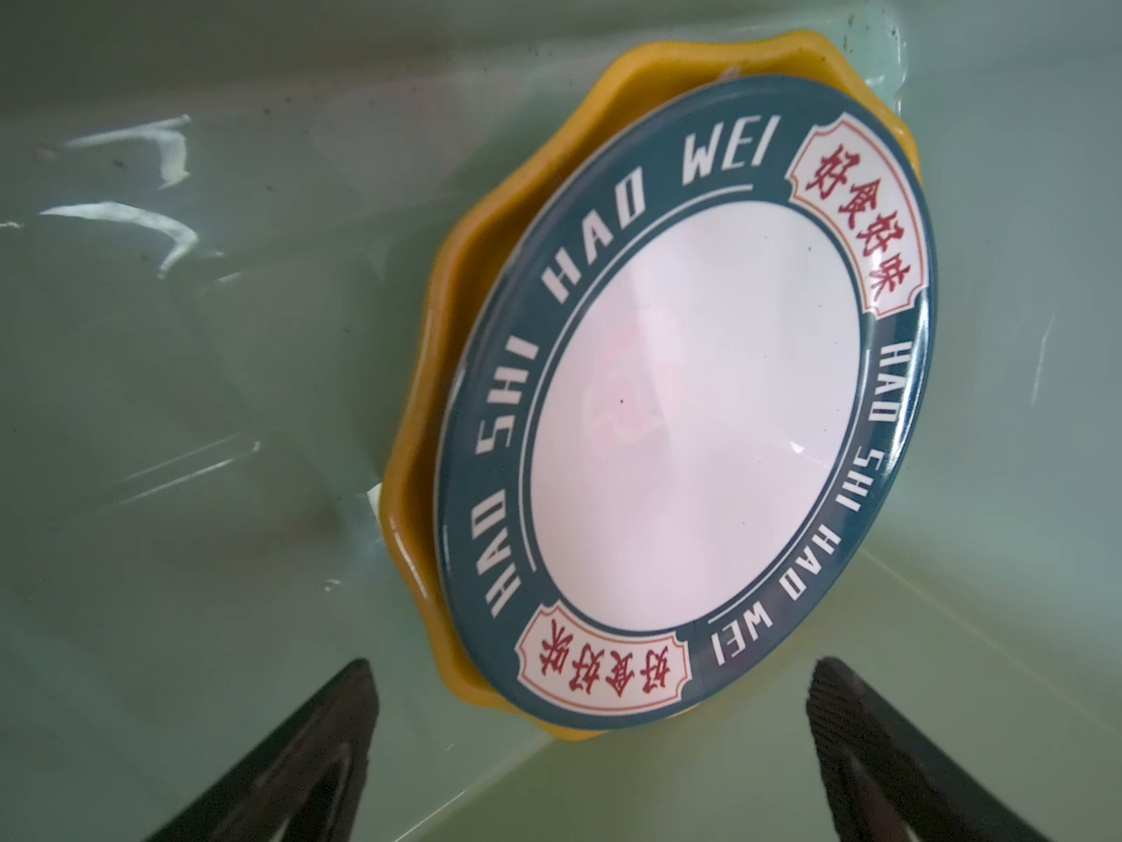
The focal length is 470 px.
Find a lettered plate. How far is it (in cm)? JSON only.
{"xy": [683, 405], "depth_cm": 13.7}
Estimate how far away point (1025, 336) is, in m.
0.16
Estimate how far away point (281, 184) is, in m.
0.09
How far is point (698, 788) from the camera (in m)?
0.16
